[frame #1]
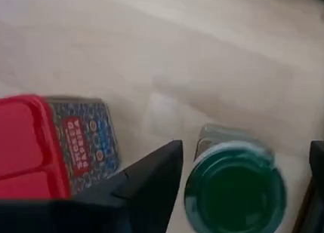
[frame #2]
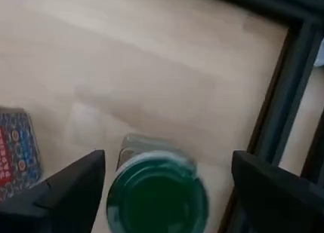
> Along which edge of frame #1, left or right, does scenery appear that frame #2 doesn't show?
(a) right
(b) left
b
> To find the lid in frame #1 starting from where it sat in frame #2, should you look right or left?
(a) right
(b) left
a
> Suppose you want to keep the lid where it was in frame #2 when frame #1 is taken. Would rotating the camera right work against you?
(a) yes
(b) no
b
